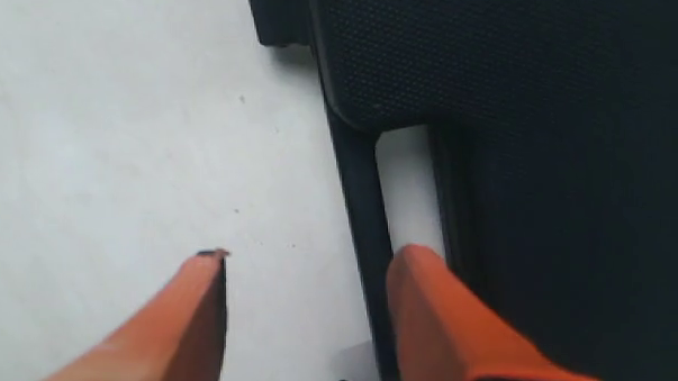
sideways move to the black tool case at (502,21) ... 57 mm right
